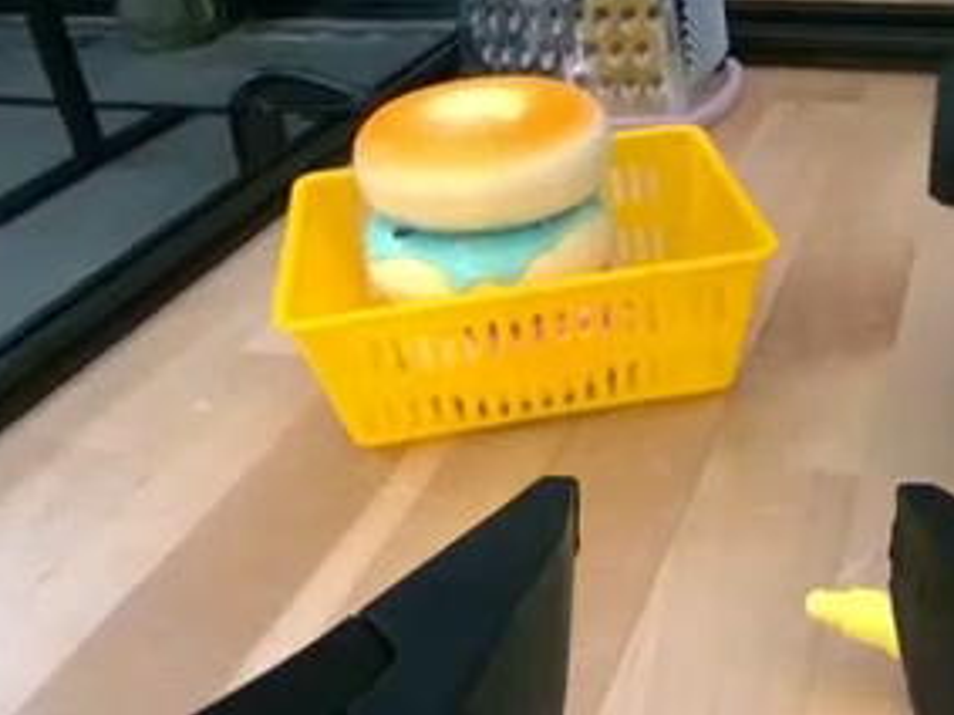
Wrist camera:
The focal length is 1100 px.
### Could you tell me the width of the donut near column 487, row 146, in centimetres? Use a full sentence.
The true width of the donut near column 487, row 146 is 7.7 centimetres.

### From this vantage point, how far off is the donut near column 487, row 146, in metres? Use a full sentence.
Relative to the camera, the donut near column 487, row 146 sits at a depth of 0.329 metres.

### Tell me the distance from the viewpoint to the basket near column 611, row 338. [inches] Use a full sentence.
The camera is separated from the basket near column 611, row 338 by 13.3 inches.

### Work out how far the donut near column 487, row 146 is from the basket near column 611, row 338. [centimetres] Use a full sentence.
The distance of the donut near column 487, row 146 from the basket near column 611, row 338 is about 7.0 centimetres.

